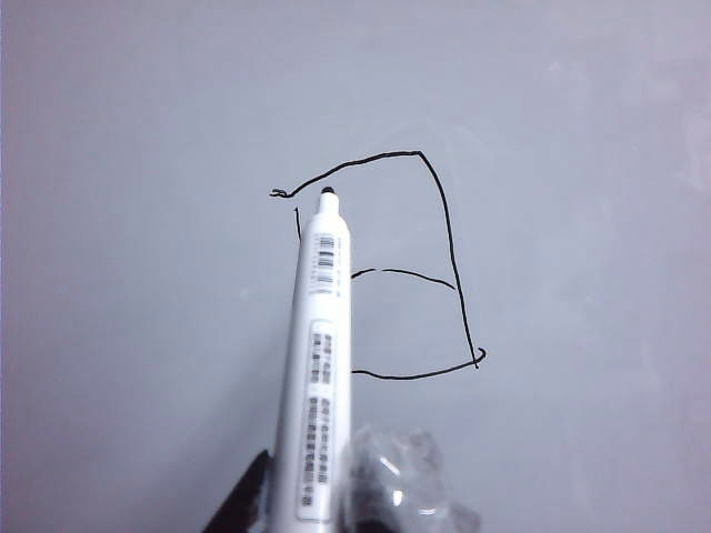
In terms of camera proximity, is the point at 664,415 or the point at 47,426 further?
the point at 47,426

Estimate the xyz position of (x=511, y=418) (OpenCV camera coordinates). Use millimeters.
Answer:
(98, 100, 331)

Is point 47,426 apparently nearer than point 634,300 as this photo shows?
No

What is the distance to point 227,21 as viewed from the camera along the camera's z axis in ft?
0.97

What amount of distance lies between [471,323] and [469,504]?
0.466ft

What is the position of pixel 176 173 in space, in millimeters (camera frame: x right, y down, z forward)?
(-124, -61, 338)

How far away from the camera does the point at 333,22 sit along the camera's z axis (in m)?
0.28

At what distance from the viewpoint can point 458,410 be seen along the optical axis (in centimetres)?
33.9

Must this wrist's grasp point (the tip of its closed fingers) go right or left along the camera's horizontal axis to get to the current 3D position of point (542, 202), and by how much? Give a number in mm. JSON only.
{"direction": "right", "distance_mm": 110}

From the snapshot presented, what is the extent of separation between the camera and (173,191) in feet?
1.12

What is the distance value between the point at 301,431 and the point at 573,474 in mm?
297

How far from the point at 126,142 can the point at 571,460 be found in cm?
36.1

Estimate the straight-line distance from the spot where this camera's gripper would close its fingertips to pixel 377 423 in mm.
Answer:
273

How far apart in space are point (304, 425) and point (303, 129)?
0.776 ft

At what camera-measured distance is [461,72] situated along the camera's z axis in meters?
0.27

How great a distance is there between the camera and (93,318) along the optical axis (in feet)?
1.31

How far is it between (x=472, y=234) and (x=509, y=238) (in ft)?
0.07

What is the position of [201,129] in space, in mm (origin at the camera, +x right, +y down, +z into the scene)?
(-102, -86, 323)

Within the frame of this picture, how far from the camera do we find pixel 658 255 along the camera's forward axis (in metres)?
0.28

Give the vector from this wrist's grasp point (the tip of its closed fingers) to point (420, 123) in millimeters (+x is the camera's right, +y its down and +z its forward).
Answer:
(42, -117, 191)

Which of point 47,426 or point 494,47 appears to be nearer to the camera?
point 494,47

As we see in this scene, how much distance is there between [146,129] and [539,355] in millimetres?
291

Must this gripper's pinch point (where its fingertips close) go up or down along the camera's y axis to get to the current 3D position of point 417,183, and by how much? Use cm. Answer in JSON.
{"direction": "up", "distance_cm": 8.5}

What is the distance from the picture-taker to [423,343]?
331mm

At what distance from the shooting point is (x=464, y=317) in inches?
12.55
